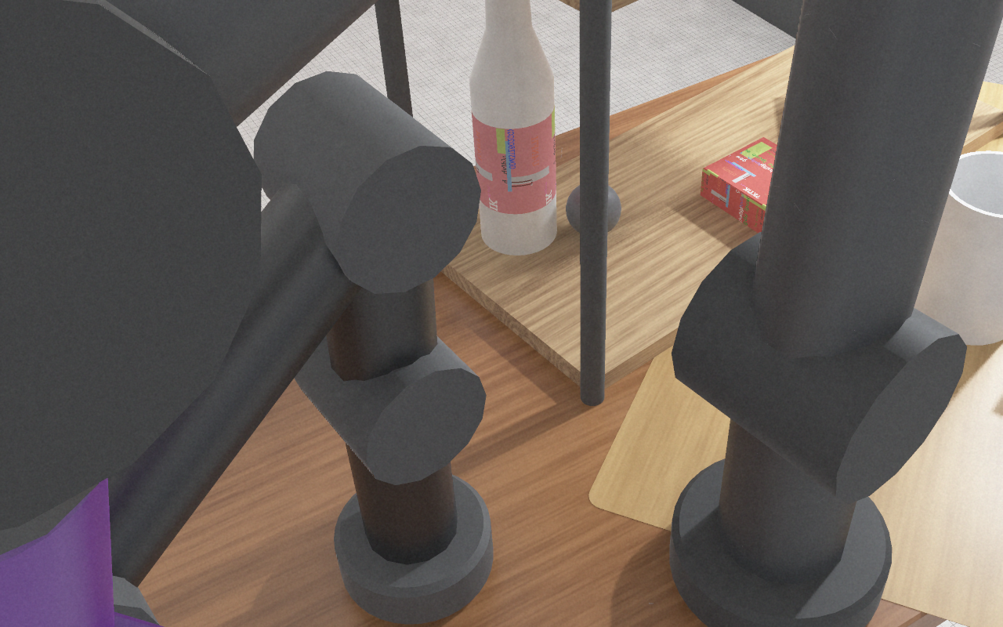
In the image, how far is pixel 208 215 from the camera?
18.1cm

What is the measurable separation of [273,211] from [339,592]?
0.937ft

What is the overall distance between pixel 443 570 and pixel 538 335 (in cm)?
21.7

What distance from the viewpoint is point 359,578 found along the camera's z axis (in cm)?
62.2

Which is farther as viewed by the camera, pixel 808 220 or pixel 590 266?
pixel 590 266

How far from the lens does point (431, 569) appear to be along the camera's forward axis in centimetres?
62.1

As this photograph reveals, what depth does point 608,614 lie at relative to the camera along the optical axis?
0.634 meters

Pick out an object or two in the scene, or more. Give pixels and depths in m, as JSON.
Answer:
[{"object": "mug", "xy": [968, 254], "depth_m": 0.731}]

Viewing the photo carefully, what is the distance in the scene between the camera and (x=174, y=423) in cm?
43.6

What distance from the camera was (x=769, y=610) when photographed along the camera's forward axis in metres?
0.591

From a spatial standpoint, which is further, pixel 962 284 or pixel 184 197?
pixel 962 284

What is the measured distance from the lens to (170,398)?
19.6 centimetres

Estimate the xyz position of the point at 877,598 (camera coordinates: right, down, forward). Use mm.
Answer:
(205, 155, 602)

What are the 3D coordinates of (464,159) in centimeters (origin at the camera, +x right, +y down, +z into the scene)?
(-1.5, -6.4, 45.8)

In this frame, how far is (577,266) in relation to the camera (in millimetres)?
838

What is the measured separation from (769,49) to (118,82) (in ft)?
9.111

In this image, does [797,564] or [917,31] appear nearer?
[917,31]

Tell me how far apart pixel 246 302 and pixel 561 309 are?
0.613 m
